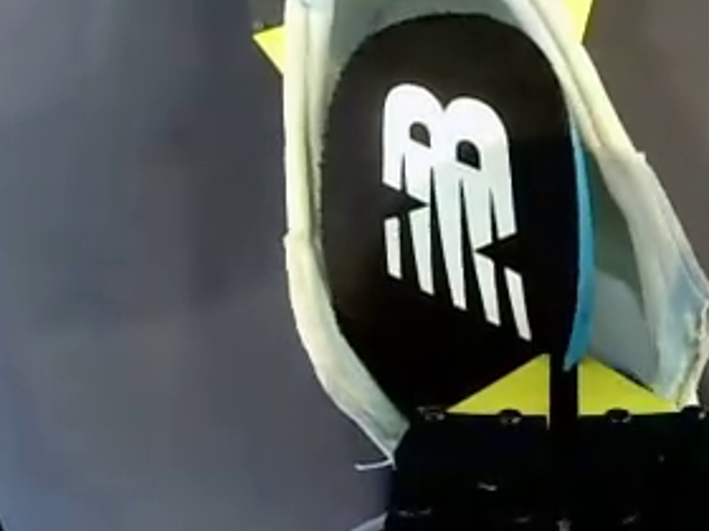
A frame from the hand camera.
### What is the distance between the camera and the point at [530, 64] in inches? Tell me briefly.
It's about 4.1 in away.

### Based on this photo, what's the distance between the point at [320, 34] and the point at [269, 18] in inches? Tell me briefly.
Just about 2.3 in.

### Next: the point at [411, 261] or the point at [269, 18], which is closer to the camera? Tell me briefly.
The point at [411, 261], I think.

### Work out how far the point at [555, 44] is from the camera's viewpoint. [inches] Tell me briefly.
Around 3.9 in.

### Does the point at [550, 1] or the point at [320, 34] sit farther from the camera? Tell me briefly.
Looks like the point at [320, 34].

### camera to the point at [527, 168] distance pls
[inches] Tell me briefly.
Its depth is about 4.1 in.

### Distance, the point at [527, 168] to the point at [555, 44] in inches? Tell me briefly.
Best guess: 1.1 in.

